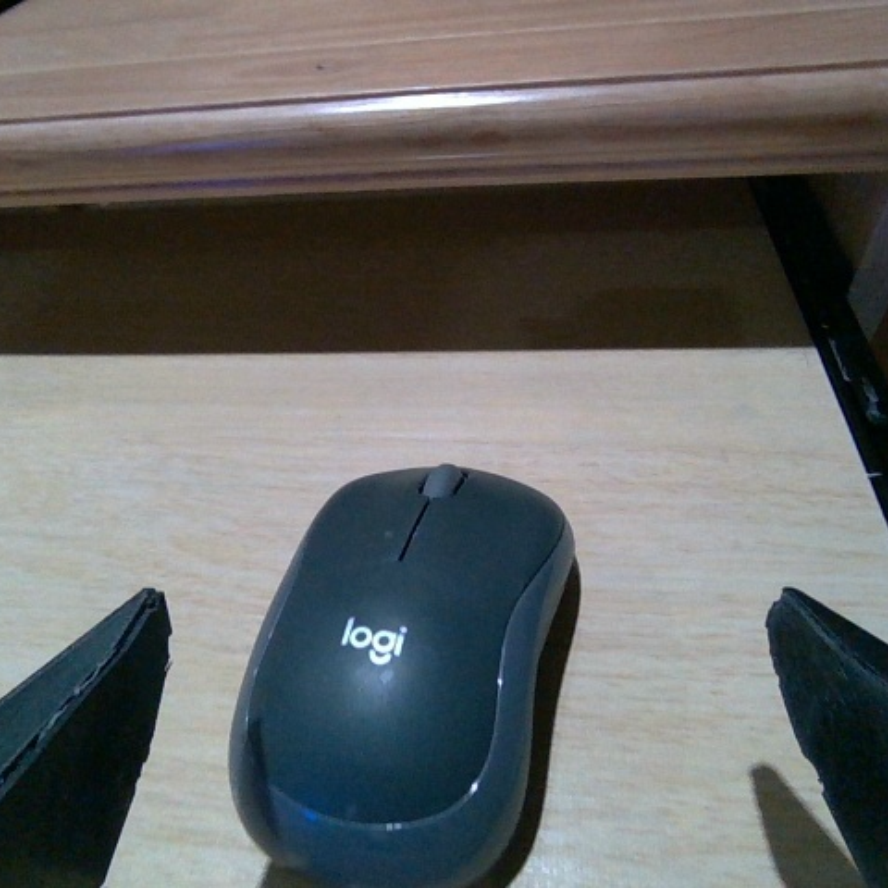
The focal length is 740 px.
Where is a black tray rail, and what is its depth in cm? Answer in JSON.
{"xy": [864, 407], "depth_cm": 19.2}
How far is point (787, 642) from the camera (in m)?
0.098
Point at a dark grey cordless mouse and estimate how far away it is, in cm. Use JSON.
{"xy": [406, 666], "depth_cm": 12.3}
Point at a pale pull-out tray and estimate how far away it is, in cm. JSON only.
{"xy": [32, 483], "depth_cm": 21.9}
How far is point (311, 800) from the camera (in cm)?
11.7
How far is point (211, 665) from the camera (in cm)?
16.6
